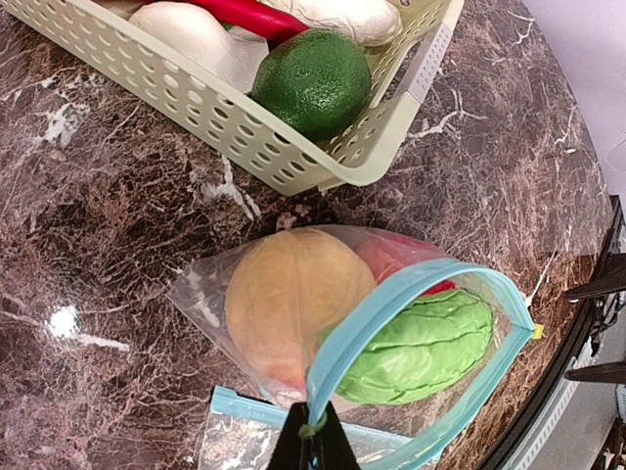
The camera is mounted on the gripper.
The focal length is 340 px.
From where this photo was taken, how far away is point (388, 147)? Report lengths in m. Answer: Looks like 0.144 m.
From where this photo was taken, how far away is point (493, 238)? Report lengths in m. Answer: Looks like 0.292 m.
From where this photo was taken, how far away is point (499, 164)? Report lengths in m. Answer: Looks like 0.306 m.
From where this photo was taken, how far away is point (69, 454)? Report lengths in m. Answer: Looks like 0.145 m.
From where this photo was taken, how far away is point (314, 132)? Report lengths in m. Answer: Looks like 0.169 m.
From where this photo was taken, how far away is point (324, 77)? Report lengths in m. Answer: Looks like 0.157 m.
